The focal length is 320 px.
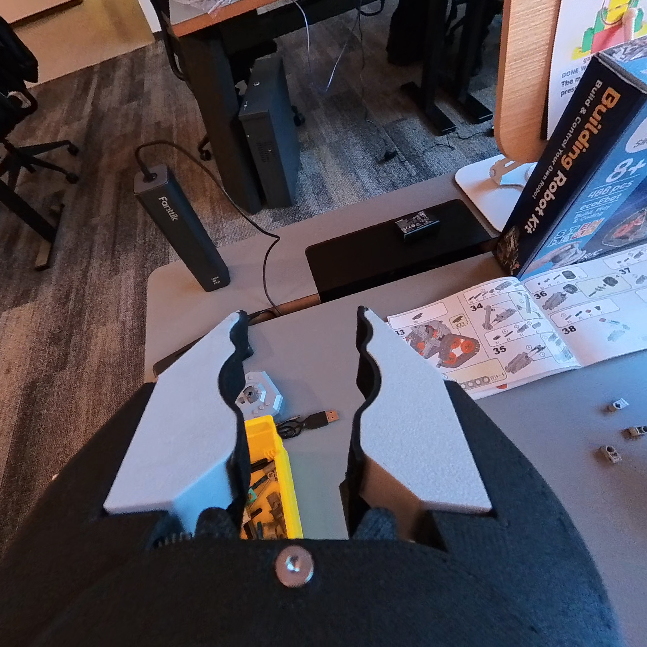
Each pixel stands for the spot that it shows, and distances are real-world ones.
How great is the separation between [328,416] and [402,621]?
0.33 metres

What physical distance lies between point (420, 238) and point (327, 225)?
5.91 inches

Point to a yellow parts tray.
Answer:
(273,477)

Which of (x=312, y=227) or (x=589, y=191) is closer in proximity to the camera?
(x=589, y=191)

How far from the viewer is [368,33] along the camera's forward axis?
2.59m

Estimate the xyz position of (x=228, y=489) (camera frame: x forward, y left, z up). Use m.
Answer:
(0.069, 0.021, -0.037)

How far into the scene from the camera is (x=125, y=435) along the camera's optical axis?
73 millimetres

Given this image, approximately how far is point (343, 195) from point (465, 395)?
5.608 feet

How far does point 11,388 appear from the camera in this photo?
1.34m

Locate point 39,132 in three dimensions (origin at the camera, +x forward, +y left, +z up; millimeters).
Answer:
(2719, 2442, 1632)

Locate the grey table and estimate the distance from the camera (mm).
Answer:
(311, 356), 419 mm

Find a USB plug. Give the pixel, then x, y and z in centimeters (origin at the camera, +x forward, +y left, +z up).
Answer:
(323,418), at (36.5, 0.1, -10.9)

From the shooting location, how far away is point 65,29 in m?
4.19

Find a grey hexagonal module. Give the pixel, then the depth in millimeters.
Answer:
[259,396], 360 millimeters

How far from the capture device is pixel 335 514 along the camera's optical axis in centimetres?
31.9

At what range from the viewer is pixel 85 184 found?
7.038ft

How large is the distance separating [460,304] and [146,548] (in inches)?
16.34

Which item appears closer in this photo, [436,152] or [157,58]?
[436,152]

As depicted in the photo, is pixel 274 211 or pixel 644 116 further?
pixel 274 211

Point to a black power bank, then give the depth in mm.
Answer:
[182, 227], 404 mm

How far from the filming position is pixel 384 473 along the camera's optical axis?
6.7 cm

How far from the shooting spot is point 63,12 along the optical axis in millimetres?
4627
